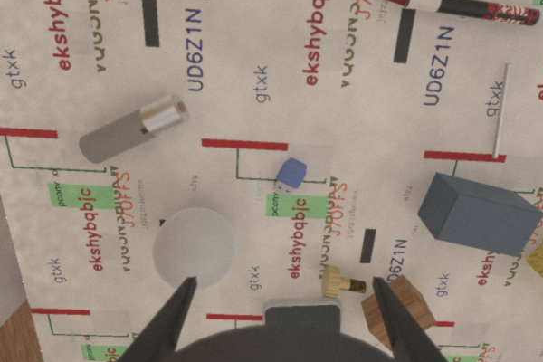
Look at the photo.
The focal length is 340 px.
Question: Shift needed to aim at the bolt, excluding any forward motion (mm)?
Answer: Right: 39 mm / down: 89 mm.

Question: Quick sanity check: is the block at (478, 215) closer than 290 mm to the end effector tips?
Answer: Yes.

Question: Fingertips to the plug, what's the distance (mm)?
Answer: 111 mm.

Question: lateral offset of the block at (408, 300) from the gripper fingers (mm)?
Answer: Right: 94 mm.

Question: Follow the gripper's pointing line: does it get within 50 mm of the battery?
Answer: No.

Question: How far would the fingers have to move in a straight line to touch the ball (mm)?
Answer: 93 mm.

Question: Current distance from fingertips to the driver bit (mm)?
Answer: 195 mm.

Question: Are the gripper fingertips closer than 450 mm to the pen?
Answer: Yes.

